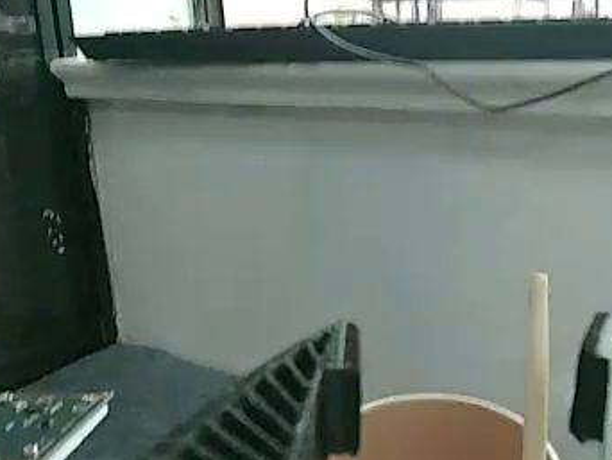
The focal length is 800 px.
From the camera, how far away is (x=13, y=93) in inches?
29.62

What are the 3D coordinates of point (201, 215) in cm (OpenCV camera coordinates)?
(-9.2, -1.3, 74.2)

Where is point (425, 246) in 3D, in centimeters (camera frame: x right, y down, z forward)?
(8.6, 1.2, 58.1)

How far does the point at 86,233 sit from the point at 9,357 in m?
0.128

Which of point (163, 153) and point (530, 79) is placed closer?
point (530, 79)

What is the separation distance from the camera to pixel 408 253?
59.3 cm

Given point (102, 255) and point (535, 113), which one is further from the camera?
point (102, 255)

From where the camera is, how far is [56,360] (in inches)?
32.01

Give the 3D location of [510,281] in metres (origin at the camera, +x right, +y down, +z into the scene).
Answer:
(0.139, 0.036, 0.538)

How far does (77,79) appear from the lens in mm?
783

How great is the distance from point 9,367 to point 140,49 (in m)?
0.309

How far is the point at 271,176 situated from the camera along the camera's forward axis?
0.671m

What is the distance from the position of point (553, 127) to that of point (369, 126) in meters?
0.149

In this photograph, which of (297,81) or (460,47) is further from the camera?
(297,81)

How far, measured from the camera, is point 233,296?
73.8cm

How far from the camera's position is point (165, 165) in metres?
0.759

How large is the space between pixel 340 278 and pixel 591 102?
10.35 inches

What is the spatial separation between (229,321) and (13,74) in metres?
0.287

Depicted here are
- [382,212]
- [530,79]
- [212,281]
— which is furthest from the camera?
[212,281]

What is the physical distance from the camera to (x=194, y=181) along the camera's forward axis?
0.738 meters

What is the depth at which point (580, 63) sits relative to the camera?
0.452 metres

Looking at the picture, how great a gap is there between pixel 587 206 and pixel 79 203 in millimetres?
507

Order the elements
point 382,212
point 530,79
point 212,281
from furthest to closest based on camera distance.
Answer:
point 212,281 → point 382,212 → point 530,79
